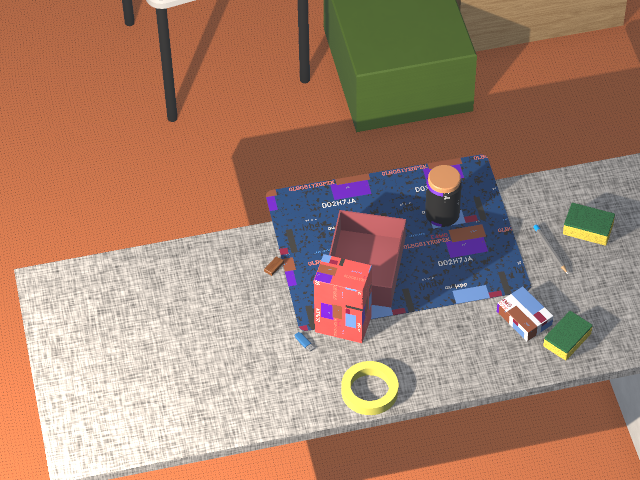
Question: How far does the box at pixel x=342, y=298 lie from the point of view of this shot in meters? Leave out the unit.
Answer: 4.0

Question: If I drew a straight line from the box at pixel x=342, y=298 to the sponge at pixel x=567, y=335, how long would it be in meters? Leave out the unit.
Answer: 0.5

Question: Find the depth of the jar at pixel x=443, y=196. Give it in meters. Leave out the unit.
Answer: 4.2

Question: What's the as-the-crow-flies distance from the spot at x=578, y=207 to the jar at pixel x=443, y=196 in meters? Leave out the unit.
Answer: 0.3

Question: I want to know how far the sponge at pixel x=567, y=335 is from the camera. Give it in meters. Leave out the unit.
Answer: 4.1

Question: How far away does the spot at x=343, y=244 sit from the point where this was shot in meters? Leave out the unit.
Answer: 4.3

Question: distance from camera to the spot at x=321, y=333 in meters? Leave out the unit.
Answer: 4.1

